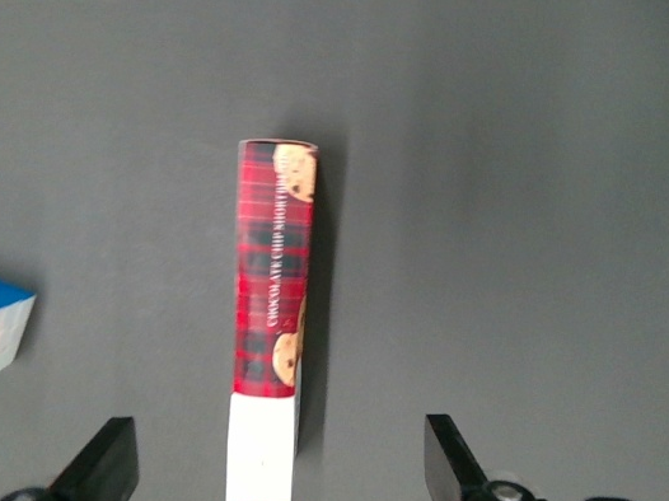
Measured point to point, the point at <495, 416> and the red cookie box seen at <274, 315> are 22.5 cm apart.
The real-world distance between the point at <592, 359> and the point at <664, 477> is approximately 12.7 cm.
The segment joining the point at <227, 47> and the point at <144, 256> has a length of 16.0 cm.
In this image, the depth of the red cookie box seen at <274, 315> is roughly 28.7 cm.
